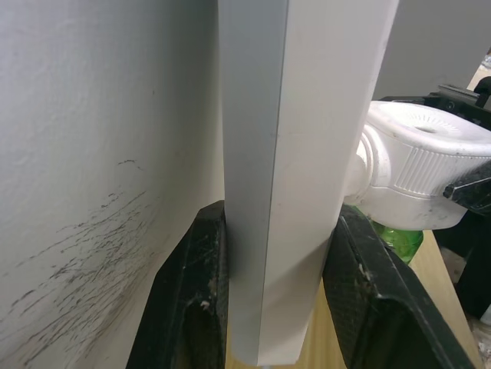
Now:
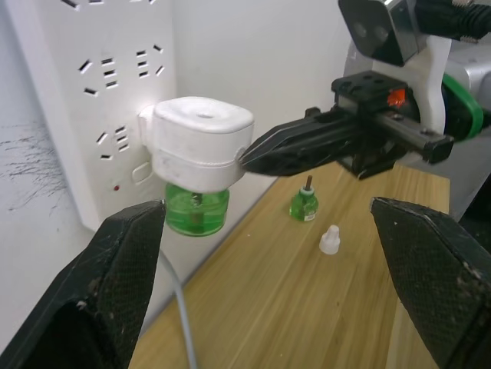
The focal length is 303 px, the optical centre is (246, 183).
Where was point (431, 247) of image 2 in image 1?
on the gripper
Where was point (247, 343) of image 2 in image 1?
out of view
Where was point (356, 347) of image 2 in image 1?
out of view
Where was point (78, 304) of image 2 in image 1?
on the gripper
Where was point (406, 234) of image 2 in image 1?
on the gripper
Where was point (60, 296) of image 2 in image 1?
on the gripper
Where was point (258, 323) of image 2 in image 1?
out of view
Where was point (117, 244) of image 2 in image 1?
on the gripper
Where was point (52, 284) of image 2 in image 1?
on the gripper
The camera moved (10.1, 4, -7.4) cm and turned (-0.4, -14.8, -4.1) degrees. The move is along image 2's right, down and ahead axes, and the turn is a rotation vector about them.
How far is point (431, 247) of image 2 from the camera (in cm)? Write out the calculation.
Match in image 1: it moves with the camera, so can't triangulate
Estimated depth ≈ 7.2 cm
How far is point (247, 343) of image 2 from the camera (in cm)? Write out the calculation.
Match in image 1: out of view, so can't triangulate
Estimated depth ≈ 33.7 cm
